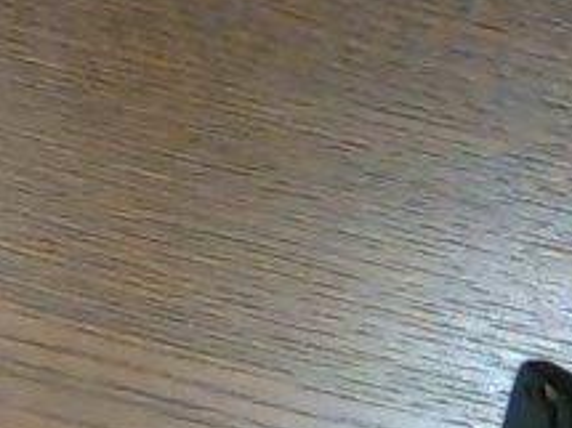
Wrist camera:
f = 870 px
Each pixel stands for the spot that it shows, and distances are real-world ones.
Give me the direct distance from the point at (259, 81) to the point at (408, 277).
approx. 49 mm

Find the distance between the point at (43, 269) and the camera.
approx. 175 mm

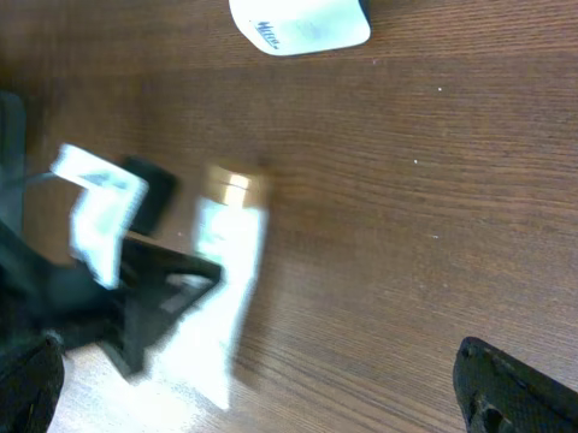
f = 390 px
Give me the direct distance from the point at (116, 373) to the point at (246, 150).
approx. 304 mm

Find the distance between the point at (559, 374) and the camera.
approx. 248 mm

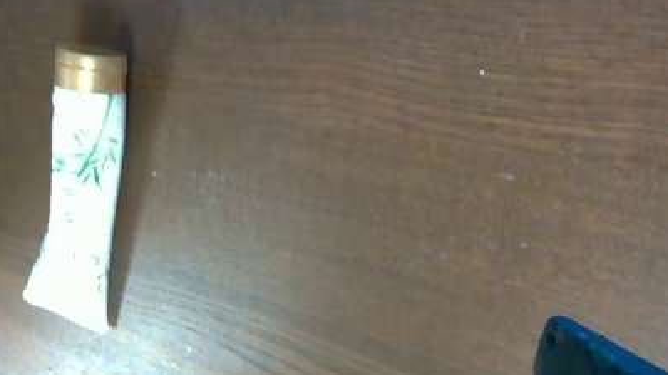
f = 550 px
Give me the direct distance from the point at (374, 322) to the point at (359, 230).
approx. 52 mm

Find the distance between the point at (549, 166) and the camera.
approx. 274 mm

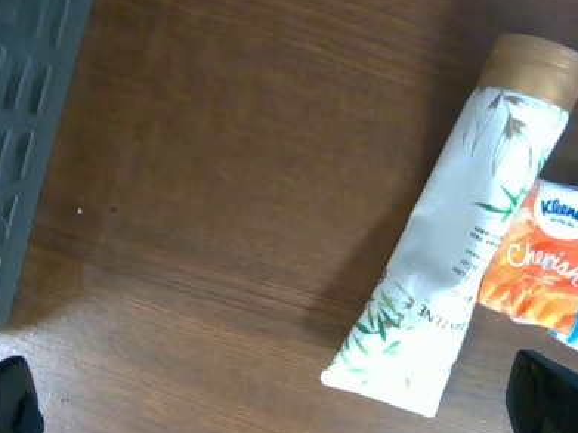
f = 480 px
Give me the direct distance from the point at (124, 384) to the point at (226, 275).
approx. 101 mm

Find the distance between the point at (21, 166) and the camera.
approx. 263 mm

